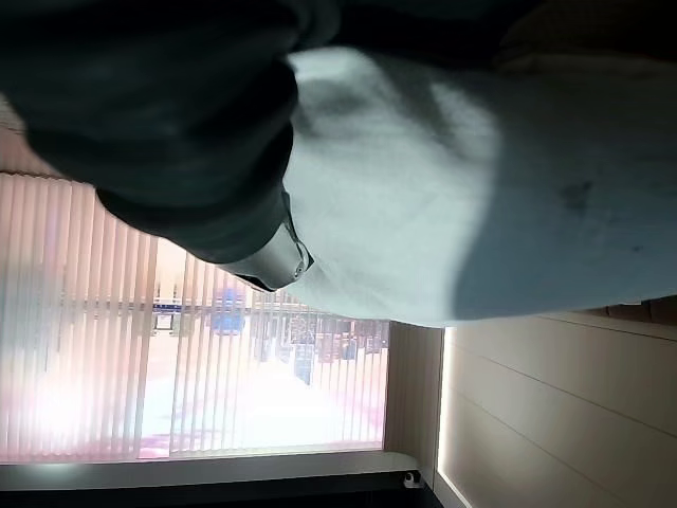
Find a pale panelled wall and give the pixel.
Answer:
[550, 424]

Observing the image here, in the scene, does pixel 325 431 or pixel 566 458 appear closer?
pixel 566 458

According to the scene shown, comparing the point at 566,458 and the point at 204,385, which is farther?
the point at 204,385

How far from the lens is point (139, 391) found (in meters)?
1.601

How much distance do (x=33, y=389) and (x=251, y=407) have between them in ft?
3.169

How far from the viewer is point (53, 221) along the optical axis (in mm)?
1461

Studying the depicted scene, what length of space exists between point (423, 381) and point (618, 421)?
35.59 inches

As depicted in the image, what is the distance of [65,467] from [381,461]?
149.5 cm

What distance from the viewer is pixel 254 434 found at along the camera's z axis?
173.6cm

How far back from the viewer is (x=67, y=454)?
154.0cm

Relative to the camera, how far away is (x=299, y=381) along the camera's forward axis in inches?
69.96

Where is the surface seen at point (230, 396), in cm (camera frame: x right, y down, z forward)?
(-46.4, 63.4, 169.9)

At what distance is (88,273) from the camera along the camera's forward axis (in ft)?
4.966

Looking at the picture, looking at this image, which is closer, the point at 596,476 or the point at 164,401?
the point at 596,476

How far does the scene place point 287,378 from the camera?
69.36 inches

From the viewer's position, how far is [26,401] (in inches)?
58.63

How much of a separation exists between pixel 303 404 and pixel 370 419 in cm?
40.6

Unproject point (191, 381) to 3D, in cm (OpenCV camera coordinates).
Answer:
(-63.8, 54.4, 165.3)
